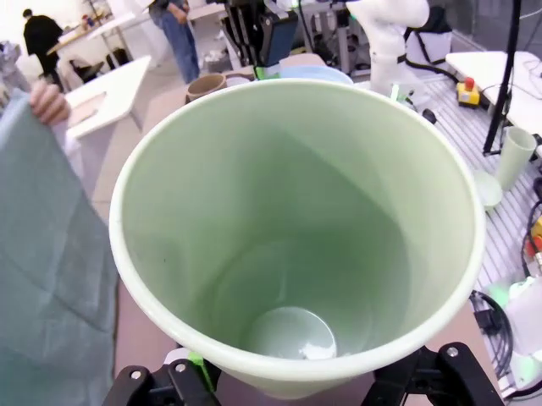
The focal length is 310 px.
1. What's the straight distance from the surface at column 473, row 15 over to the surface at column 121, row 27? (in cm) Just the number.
418.1
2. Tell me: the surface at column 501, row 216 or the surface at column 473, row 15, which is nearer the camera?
surface at column 501, row 216
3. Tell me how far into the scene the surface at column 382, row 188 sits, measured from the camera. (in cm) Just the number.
12.0
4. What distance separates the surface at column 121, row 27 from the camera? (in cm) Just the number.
297.3
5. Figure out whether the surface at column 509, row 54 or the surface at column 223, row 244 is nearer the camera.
surface at column 223, row 244
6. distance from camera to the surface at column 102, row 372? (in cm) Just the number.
41.2
